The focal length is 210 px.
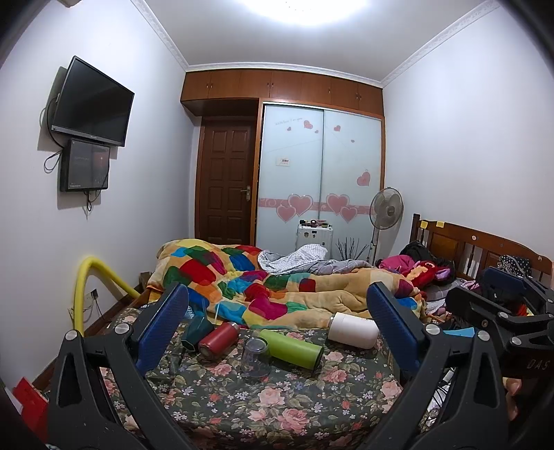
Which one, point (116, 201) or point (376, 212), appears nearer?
point (116, 201)

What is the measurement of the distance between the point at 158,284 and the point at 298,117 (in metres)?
2.197

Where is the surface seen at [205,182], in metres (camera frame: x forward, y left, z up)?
(2.912, 1.031, 0.586)

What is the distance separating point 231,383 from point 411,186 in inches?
84.02

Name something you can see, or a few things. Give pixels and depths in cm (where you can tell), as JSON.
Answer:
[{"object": "red bottle", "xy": [219, 339], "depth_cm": 45.1}, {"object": "white bottle", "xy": [352, 329], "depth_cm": 48.0}, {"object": "clear glass cup", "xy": [255, 357]}, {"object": "floral bedspread", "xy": [263, 408]}, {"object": "yellow padded rail", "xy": [79, 288]}, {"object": "dark teal cup", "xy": [196, 332], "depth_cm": 45.7}]

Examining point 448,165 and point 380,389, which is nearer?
point 380,389

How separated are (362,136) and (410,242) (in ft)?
4.532

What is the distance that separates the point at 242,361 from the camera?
40.1cm

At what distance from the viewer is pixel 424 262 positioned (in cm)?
109.4

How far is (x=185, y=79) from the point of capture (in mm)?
2059

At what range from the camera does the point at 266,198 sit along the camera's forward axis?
2.387 m

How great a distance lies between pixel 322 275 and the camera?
106.4 cm

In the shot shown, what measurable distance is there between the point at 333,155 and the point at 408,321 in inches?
96.88

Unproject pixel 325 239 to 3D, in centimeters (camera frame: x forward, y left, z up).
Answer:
(209.7, -48.5, -15.7)

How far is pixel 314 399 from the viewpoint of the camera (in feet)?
1.077

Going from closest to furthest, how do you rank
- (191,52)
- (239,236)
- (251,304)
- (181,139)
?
1. (251,304)
2. (191,52)
3. (181,139)
4. (239,236)

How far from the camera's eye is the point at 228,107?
7.976 ft

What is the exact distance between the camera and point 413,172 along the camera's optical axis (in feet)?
5.683
